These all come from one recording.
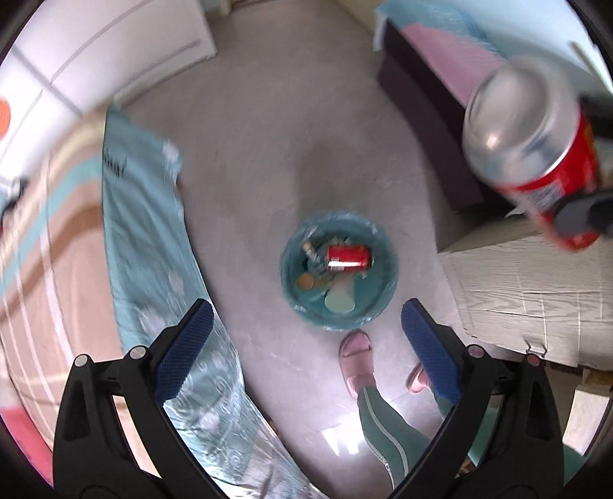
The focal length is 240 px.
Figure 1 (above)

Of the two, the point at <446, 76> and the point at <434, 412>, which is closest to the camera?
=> the point at <446, 76>
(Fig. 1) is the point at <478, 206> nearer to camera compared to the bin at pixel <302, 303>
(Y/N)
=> N
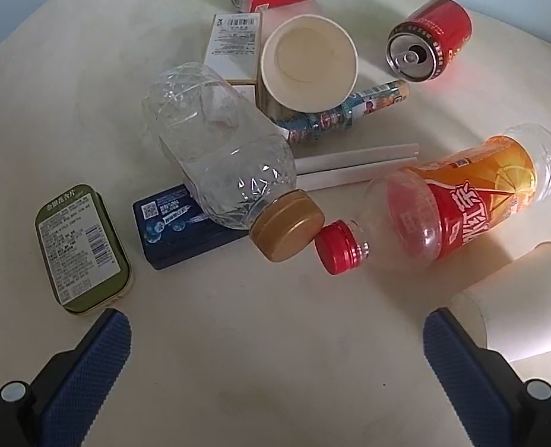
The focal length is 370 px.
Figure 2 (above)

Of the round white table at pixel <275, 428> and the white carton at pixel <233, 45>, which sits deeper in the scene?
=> the white carton
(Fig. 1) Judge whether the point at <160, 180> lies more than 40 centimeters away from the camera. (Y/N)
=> Y
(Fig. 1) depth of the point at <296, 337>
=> 69 centimeters
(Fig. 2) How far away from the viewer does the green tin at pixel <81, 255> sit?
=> 22 centimeters
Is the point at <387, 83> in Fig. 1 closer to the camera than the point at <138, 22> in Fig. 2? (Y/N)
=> N
